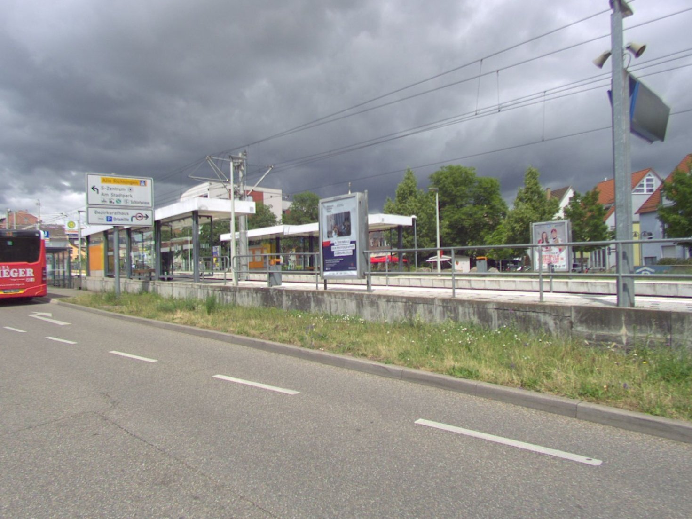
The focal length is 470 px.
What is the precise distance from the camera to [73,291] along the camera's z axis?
27.0m

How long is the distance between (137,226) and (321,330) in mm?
12182

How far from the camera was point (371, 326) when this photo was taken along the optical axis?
9707 mm

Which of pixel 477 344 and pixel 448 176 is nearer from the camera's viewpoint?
pixel 477 344

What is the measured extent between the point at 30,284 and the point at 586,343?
1980cm

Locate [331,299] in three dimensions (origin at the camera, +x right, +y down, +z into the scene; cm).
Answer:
(-35, 89, 1073)

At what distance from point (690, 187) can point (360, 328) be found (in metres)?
32.8

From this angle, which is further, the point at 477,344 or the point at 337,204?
the point at 337,204

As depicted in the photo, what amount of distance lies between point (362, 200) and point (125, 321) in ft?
24.4

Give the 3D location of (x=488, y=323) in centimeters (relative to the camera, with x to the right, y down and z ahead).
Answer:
(235, 103, 788)

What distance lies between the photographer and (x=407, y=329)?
8870mm

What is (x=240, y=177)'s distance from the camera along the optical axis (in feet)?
80.1

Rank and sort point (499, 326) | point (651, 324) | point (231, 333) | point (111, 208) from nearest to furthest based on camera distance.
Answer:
point (651, 324) → point (499, 326) → point (231, 333) → point (111, 208)

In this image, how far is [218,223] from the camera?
1883cm

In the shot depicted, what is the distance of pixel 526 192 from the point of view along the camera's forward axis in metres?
27.2

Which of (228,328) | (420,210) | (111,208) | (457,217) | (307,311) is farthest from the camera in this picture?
(457,217)

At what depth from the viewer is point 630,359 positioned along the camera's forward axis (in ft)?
19.8

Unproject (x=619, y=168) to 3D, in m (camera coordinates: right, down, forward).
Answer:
(3.80, -1.24, 6.73)

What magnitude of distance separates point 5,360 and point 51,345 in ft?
4.97

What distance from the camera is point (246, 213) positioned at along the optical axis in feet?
55.8

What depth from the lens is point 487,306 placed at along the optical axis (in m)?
7.87

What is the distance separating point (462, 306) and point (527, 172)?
2160 centimetres

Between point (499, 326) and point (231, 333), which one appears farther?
point (231, 333)
